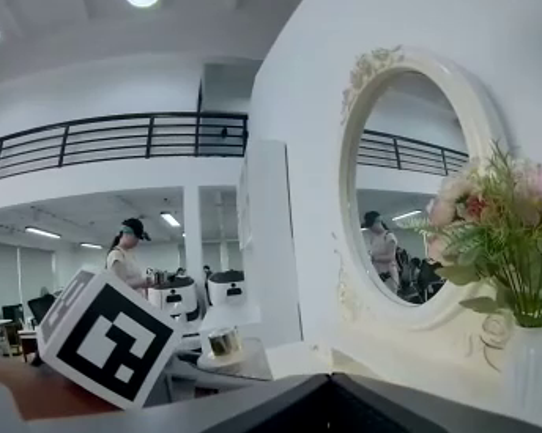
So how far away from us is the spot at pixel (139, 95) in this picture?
About 4.04 meters

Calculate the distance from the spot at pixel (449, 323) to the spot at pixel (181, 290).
About 2.63 meters

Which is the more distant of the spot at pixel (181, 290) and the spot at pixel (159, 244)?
The spot at pixel (159, 244)

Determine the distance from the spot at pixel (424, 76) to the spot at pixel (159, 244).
About 5.12 meters

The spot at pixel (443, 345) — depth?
About 0.33 meters

